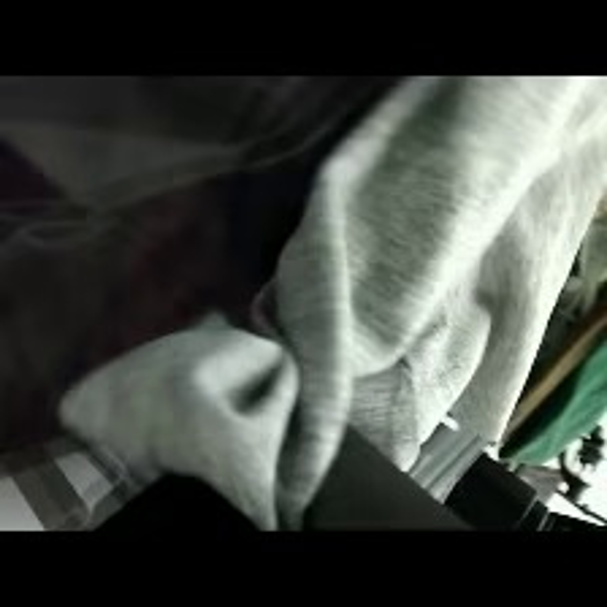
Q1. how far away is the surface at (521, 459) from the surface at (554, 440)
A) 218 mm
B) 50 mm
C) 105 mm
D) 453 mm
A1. B

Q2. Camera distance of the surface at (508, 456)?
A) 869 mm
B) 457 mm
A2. A

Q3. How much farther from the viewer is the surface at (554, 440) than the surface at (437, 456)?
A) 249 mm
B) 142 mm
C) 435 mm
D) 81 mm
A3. A

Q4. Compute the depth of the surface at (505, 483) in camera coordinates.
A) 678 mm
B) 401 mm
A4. A

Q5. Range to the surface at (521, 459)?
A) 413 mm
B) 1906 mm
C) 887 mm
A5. C

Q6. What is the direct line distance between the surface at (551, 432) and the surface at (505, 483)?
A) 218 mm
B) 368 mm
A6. A

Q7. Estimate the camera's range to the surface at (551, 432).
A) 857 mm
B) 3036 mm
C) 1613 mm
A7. A

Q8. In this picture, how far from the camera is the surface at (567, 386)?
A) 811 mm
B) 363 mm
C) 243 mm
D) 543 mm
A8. A

